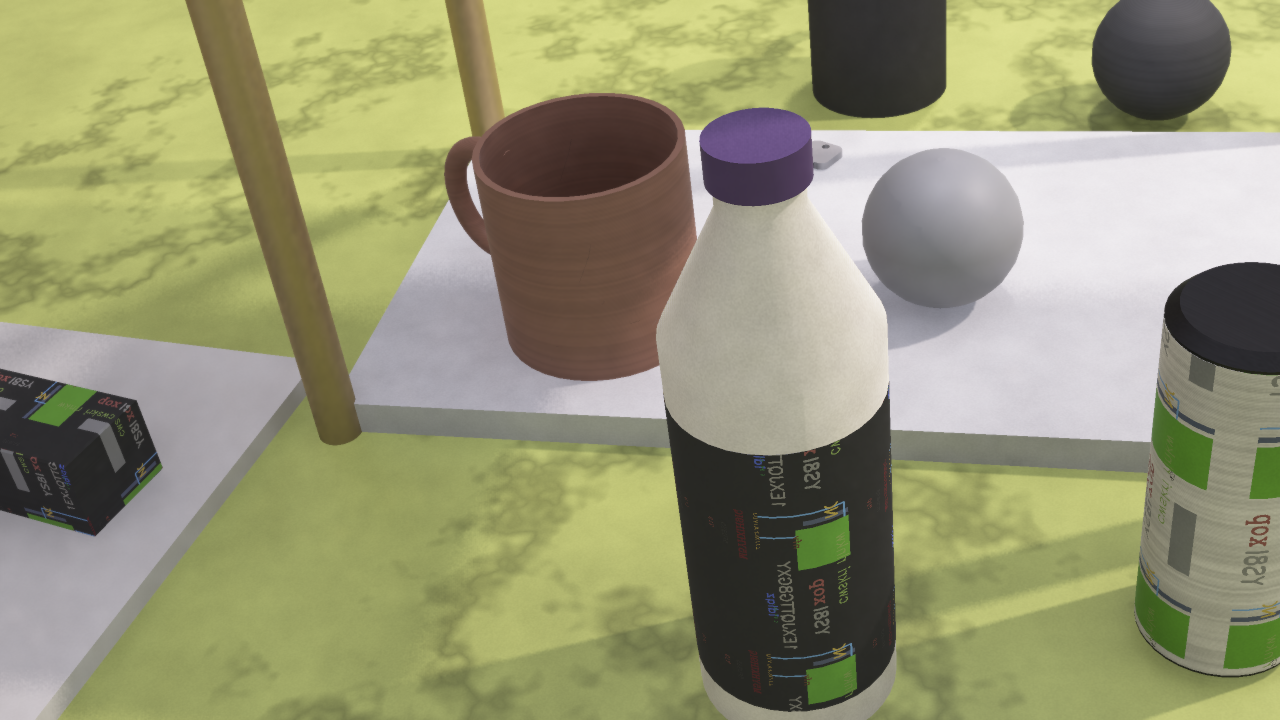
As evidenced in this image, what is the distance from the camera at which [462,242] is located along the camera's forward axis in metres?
0.77

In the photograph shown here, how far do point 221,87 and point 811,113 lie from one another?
14.76 inches

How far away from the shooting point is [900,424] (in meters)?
0.62

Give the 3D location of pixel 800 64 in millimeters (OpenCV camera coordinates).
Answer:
(91, -168, 905)

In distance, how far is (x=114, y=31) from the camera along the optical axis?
1.06 metres

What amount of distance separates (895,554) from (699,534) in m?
0.13

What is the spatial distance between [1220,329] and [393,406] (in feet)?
1.13

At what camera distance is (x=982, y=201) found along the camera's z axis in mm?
636

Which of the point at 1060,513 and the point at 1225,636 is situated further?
the point at 1060,513

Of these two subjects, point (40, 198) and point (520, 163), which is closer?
point (520, 163)

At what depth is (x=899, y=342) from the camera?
26.10 inches

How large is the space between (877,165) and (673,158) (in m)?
0.18

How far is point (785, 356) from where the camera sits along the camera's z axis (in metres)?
0.43

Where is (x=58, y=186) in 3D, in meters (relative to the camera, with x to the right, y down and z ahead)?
(-0.325, -0.097, 0.891)

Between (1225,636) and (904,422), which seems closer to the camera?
(1225,636)

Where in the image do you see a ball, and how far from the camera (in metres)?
[942, 228], 0.634 metres

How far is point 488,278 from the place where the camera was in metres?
0.74

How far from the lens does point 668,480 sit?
634 millimetres
